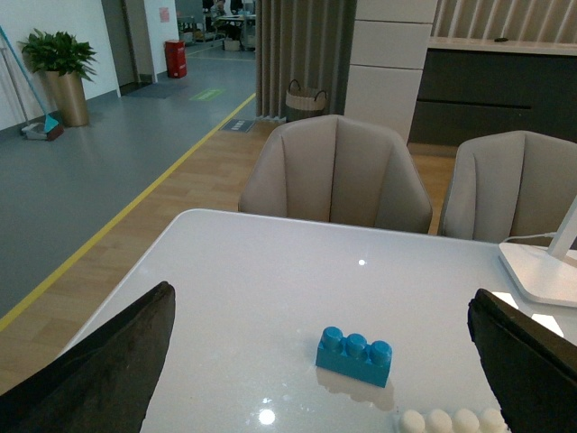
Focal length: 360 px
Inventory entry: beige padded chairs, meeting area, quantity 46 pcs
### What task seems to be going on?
The gripper seems to be getting ready to pick up a toy brick from the table.

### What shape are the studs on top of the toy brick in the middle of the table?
Round, like short cylinders

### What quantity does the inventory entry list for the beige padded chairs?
46 pcs

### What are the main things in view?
Toy bricks, white table, chairs, potted plant, broom, cabinets, curtain

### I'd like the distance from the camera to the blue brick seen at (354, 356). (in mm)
449 millimeters

